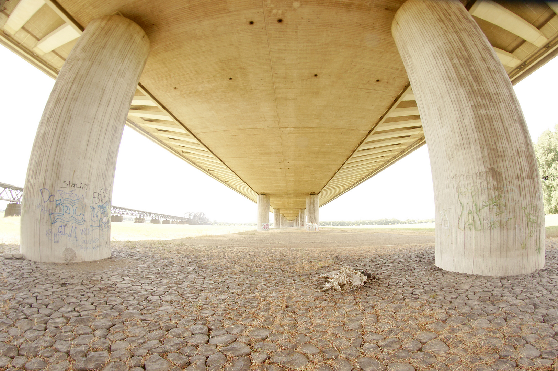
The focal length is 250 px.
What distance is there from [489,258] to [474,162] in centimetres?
202

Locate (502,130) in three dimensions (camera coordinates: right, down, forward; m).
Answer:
(4.85, -1.20, 5.54)

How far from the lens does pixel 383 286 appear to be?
4.82 m

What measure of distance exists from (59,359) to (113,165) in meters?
6.03

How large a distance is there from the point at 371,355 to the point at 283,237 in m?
17.2

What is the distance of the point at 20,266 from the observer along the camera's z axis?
5.48m

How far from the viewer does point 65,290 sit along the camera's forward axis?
432 centimetres

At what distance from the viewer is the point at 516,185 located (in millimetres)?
5344

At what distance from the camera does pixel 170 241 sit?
13.0 m

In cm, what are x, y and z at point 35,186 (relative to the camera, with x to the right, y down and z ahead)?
(-607, 1, 635)

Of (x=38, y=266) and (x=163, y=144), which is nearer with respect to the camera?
(x=38, y=266)

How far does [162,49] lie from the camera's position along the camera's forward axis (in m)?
9.88

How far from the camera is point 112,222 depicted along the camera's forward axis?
39719mm

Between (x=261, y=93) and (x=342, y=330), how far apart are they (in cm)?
1186

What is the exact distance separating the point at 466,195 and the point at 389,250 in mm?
4304

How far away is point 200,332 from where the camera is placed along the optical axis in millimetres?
3123

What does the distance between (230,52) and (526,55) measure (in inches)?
462

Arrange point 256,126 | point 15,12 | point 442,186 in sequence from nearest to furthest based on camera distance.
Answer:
point 442,186, point 15,12, point 256,126

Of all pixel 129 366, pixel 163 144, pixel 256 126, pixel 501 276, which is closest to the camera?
pixel 129 366

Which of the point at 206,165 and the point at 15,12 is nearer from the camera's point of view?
the point at 15,12

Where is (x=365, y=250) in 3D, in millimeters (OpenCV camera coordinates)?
(3300, 2478, 9750)

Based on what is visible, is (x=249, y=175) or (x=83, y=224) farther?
(x=249, y=175)

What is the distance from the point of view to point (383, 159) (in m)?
28.2
